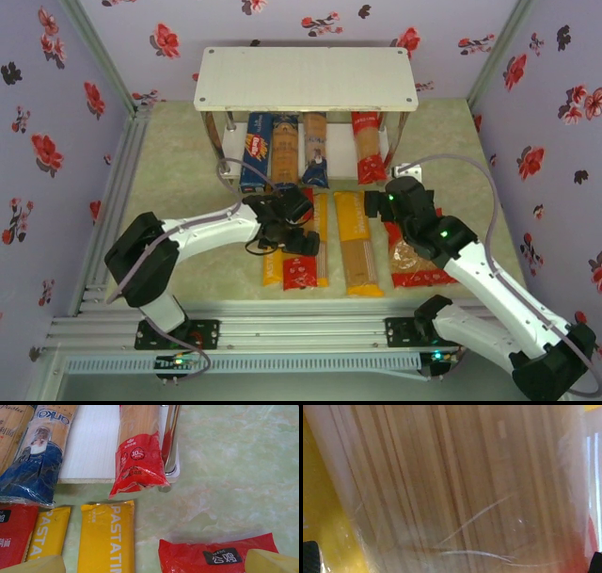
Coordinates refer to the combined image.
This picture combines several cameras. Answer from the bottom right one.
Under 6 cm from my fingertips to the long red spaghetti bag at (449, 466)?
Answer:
yes
